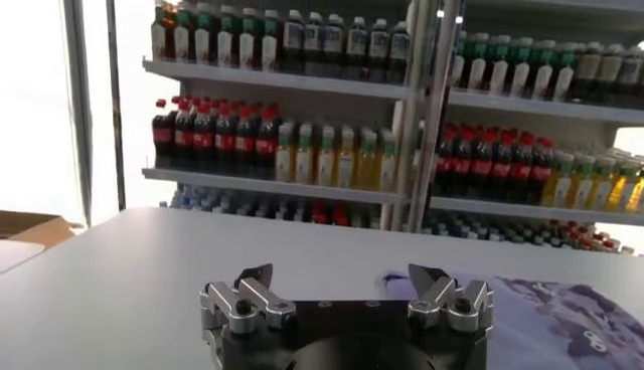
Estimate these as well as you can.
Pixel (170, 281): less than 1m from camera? yes
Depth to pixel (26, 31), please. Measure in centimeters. around 166.7cm
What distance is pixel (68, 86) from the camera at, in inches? around 68.2in
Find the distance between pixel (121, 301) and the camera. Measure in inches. around 14.5in
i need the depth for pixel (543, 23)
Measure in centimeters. around 127.4cm
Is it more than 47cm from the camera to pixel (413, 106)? yes
